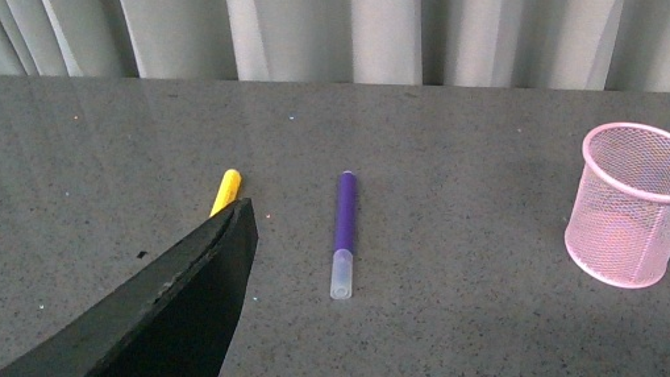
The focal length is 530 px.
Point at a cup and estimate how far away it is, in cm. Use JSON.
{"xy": [637, 203], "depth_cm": 35.5}
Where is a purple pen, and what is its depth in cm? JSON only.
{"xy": [345, 233], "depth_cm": 42.6}
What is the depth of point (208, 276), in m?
0.081
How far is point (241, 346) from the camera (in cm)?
34.8
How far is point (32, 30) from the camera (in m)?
0.612
